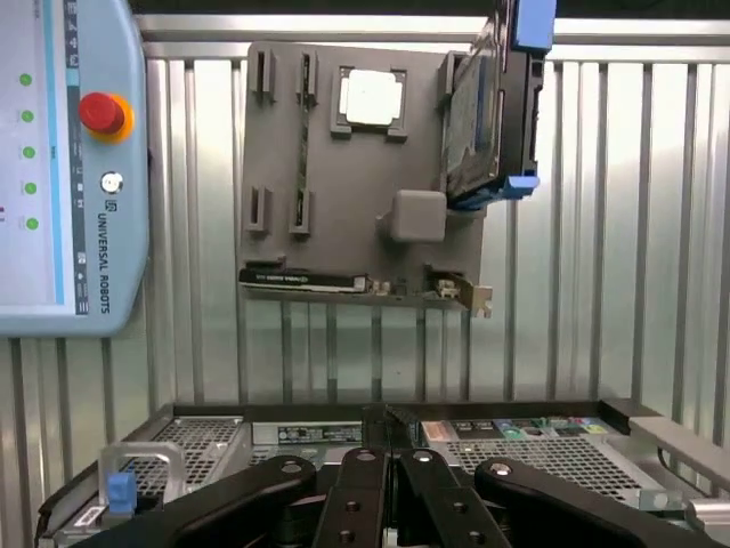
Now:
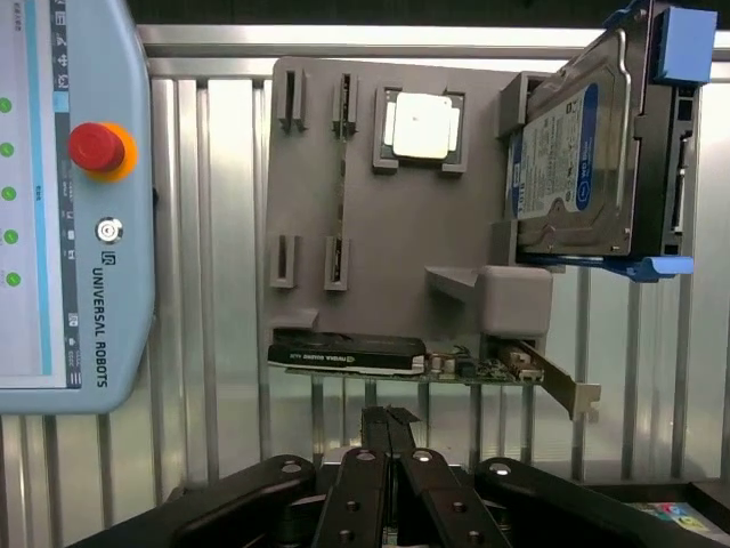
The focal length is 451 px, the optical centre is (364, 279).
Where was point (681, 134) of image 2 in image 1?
[534, 87]
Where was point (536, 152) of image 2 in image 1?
[457, 115]
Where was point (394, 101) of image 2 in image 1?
[347, 77]
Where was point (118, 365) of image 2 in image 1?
[118, 295]
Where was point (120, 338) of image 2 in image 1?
[120, 272]
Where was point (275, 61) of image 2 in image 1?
[249, 44]
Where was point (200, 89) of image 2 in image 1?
[187, 69]
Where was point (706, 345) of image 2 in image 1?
[617, 285]
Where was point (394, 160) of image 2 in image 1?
[347, 126]
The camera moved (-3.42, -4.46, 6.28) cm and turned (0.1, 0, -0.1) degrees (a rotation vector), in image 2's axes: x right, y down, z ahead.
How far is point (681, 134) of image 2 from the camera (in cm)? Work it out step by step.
Match in image 1: (534, 87)
Lens distortion: small
With the camera's turn undone = (534, 87) rotated by (-0.1, 0, 0.1) degrees = (534, 88)
Shift in x = 534 - 681 = -147 px
Pixels from centre = 534 - 364 = 170 px
Depth = (focal length * move right - pixels from centre * move ahead) / shift = (451 * (-3.42) - 170 * 6.28) / (-147) = (-1542.42 - 1067.6) / (-147) = -2610.02 / (-147) = 17.8 cm
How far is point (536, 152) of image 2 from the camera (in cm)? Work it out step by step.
Match in image 1: (457, 115)
Lens distortion: small
With the camera's turn undone = (457, 115) rotated by (-0.1, 0, 0.1) degrees = (457, 116)
Shift in x = 457 - 536 = -79 px
Pixels from centre = 457 - 364 = 93 px
Depth = (focal length * move right - pixels from centre * move ahead) / shift = (451 * (-3.42) - 93 * 6.28) / (-79) = (-1542.42 - 584.04) / (-79) = -2126.46 / (-79) = 26.9 cm
